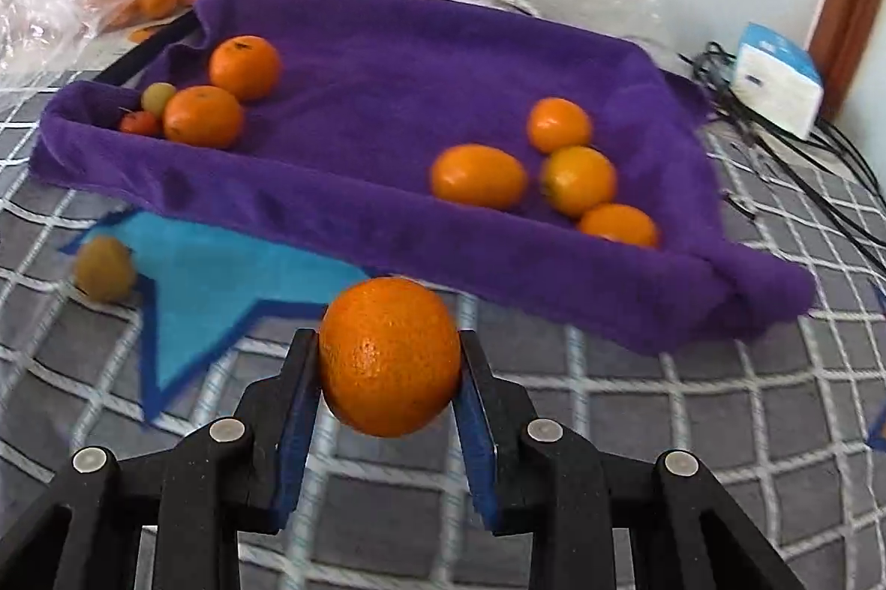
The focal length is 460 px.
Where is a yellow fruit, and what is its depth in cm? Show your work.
Position in the image: (487, 177)
Opposite edges: (432, 168), (527, 182)
Apparent size = sqrt((527 - 432)^2 + (182 - 168)^2) = 96 px
Real size: about 4.2 cm
Distance = focal length * real size / apparent size = 460 * 4.2 / 96 = 20.1 cm
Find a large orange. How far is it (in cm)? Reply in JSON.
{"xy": [386, 336], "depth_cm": 9.9}
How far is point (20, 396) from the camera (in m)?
0.130
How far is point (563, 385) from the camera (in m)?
0.150
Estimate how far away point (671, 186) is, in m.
0.185
